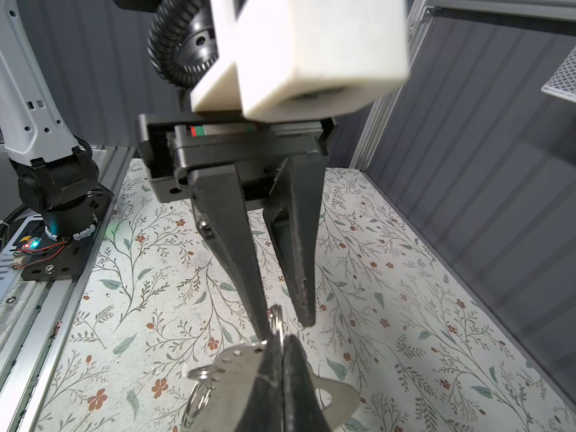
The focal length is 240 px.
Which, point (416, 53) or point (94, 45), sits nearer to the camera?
point (94, 45)

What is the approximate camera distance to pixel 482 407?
1.194 ft

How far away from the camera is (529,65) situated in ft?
1.487

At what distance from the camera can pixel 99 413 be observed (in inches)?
10.51

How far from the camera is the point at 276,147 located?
12.0 cm

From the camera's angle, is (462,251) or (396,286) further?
(462,251)

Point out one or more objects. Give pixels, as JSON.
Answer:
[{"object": "thin silver ring", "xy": [277, 320]}, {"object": "flat grey metal keyring plate", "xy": [239, 361]}]

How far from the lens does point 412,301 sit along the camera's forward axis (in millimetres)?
478

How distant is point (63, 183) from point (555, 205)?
0.796 m

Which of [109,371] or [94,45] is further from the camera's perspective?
[94,45]

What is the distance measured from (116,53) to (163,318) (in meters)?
0.561

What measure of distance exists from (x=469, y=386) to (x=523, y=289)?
0.229 meters

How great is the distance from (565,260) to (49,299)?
0.813 meters

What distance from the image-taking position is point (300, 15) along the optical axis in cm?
4.5

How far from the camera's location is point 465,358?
0.415 m

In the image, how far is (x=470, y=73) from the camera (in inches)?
21.61

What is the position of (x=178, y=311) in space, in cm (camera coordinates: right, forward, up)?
(-16.5, 36.6, -13.4)

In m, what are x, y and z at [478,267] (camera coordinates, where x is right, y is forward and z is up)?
(0.424, 0.550, -0.107)
